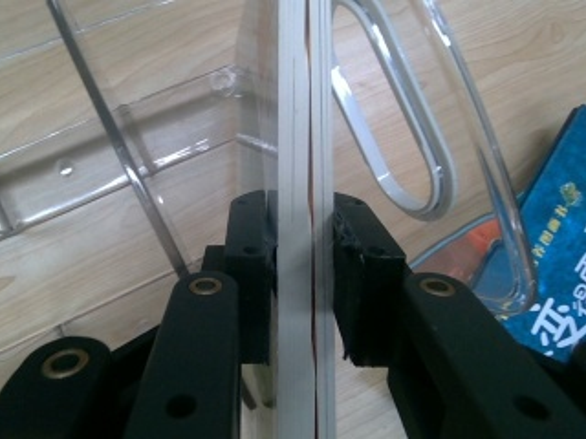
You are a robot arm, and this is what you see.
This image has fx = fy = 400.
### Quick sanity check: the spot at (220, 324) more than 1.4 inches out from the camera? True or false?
True.

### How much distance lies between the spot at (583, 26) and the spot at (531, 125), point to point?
Straight line: 3.3 inches.

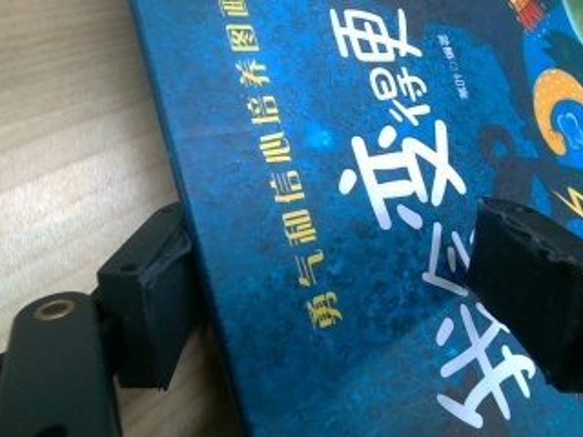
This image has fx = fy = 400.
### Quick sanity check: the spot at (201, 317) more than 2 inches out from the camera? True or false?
True.

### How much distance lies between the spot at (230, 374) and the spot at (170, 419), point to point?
Straight line: 1.3 inches.

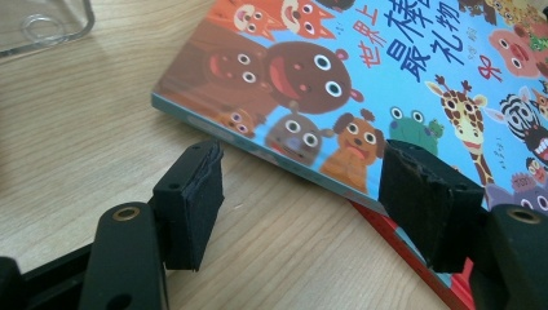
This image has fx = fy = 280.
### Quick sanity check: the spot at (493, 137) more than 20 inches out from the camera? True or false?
False.

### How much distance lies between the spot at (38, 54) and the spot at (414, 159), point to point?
Straight line: 6.1 inches.

